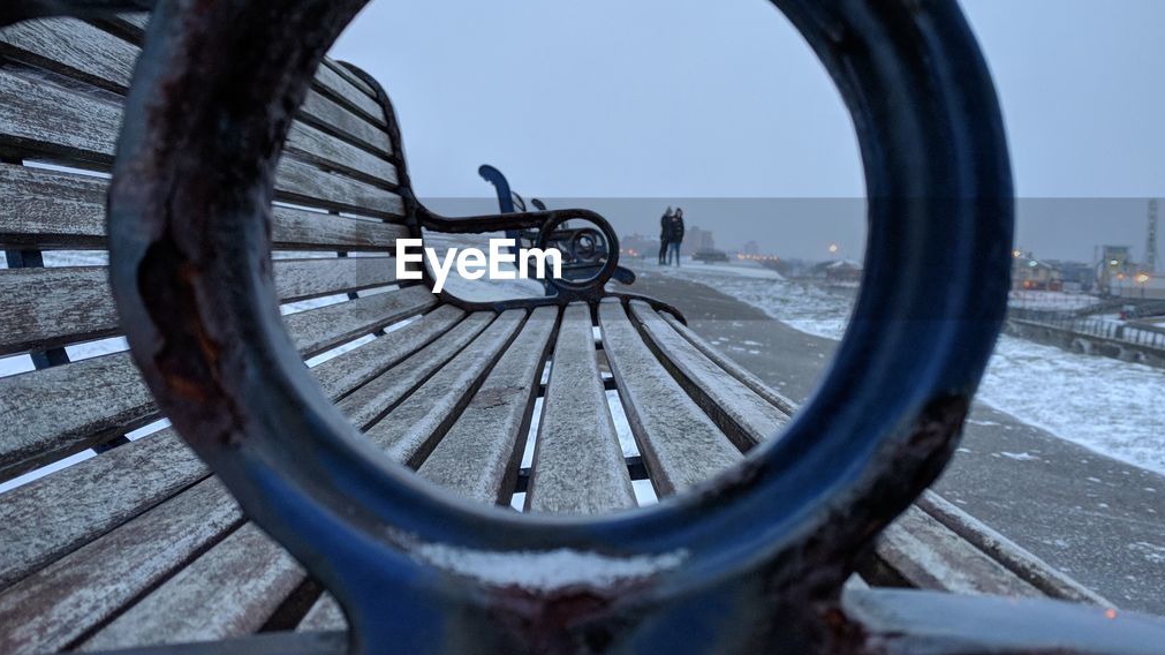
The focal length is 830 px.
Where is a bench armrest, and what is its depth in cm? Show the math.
Position in the image: (544, 240)
Edge pixels: (417, 205), (618, 263)
Span in pixels = √((618 − 417)² + (263 − 205)²) = 209 px
Physical span ≈ 46.0 cm
Depth = focal length × physical span ÷ span in pixels = 830 × 46.0 ÷ 209 = 182.7 cm
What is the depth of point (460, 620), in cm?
38.8
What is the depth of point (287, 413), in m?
0.39
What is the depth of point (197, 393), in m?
0.38
